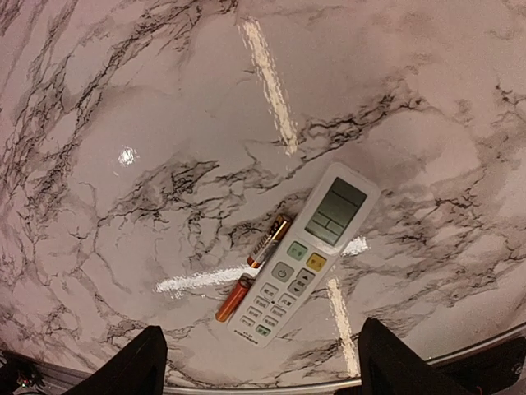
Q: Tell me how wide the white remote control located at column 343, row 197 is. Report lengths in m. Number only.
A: 0.034
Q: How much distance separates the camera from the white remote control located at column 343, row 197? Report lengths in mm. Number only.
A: 158
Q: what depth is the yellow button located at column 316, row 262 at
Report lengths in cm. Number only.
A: 16.9
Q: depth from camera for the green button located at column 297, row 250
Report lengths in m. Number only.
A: 0.170
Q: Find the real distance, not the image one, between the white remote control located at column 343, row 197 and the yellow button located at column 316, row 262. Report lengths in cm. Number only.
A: 4.4
